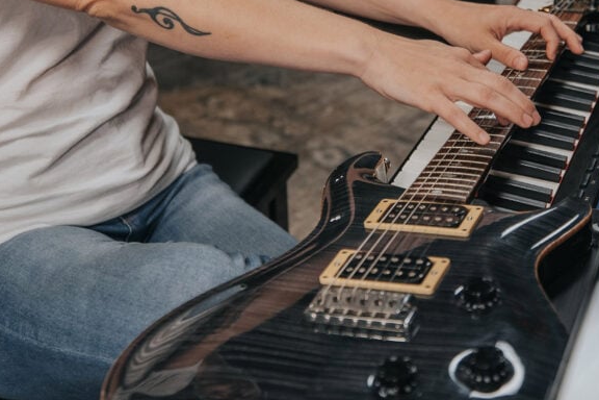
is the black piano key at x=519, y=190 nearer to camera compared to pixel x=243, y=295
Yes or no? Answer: no
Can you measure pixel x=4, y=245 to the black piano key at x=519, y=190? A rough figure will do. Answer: about 2 ft
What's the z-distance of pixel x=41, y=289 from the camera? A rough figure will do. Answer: about 6 ft
